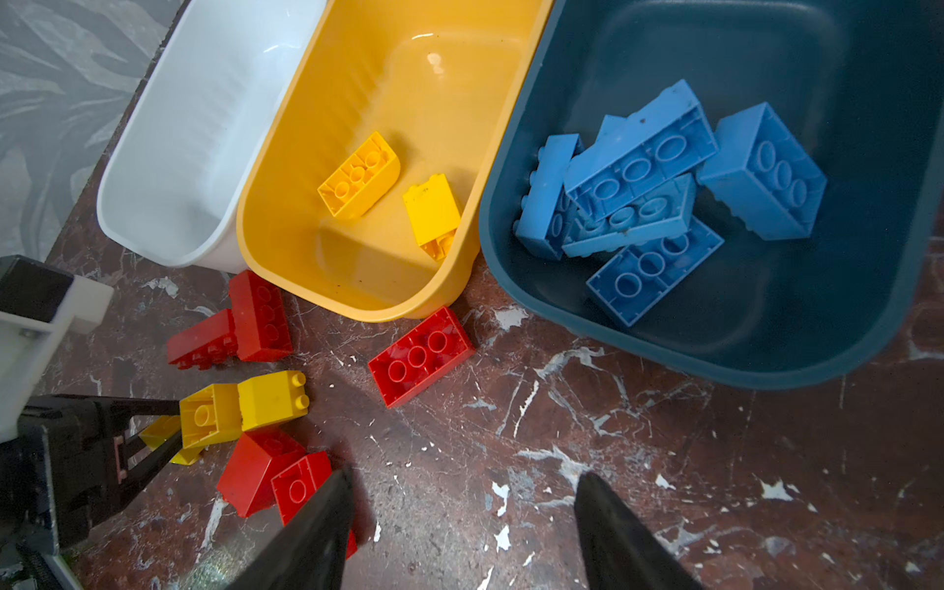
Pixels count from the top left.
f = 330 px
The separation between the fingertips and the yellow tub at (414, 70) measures 30 cm.
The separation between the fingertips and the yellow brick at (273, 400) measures 19 cm.
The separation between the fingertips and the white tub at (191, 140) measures 39 cm.
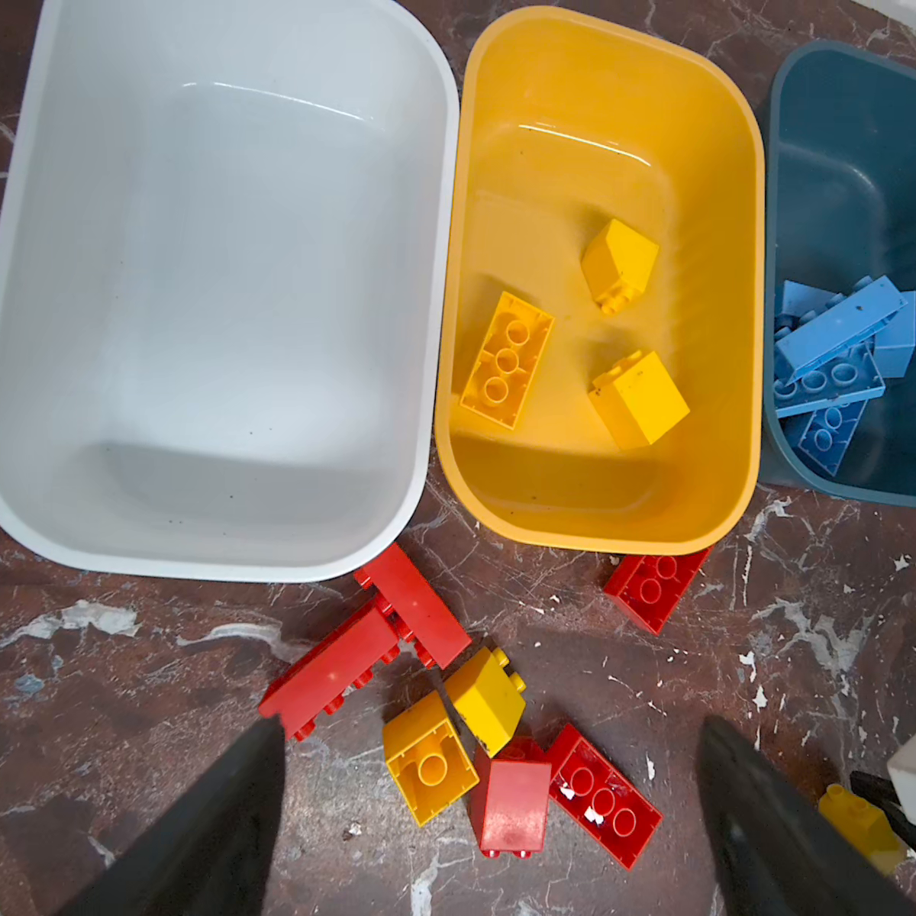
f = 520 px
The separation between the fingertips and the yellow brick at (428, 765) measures 16 cm.
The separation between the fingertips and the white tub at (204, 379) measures 23 cm.
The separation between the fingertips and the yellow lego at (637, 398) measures 22 cm.
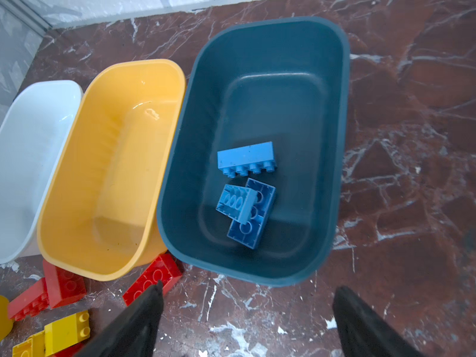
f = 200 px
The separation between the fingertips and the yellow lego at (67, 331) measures 29 cm.
